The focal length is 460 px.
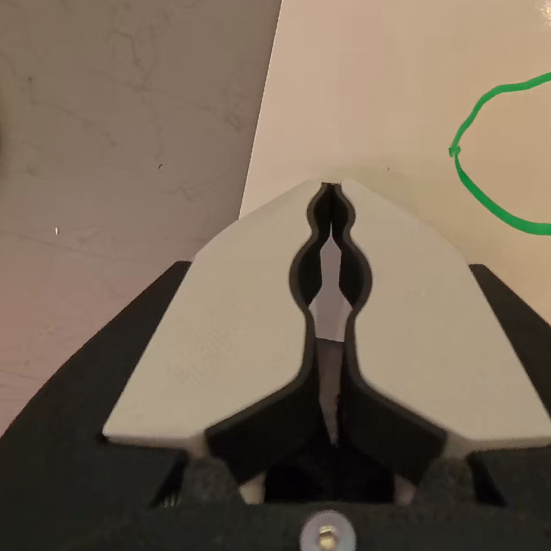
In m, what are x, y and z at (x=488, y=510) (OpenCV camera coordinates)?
(0.024, 0.026, 0.053)

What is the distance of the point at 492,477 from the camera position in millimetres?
59

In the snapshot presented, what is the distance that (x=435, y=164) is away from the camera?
0.141 m

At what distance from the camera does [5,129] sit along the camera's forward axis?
0.141 meters

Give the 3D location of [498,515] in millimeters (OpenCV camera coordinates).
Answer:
(25, 26, 52)

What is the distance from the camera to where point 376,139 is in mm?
139

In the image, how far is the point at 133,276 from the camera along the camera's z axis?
153mm

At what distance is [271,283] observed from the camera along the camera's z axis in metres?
0.090

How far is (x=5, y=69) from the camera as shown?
13.6 cm

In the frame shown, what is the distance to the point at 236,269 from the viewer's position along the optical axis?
94 mm

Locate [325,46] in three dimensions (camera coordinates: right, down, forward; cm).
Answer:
(1.6, -7.0, 13.2)

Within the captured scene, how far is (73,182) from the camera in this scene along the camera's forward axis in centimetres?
14.5
